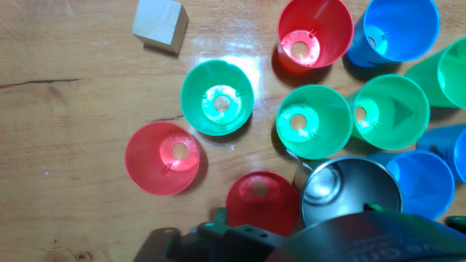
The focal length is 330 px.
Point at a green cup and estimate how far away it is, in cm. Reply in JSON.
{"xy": [314, 140], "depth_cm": 41.3}
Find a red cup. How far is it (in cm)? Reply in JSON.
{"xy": [162, 174], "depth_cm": 40.0}
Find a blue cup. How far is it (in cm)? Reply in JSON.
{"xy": [397, 28], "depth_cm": 39.2}
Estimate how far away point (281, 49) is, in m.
0.352
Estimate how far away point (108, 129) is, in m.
0.426
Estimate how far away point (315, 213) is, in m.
0.410
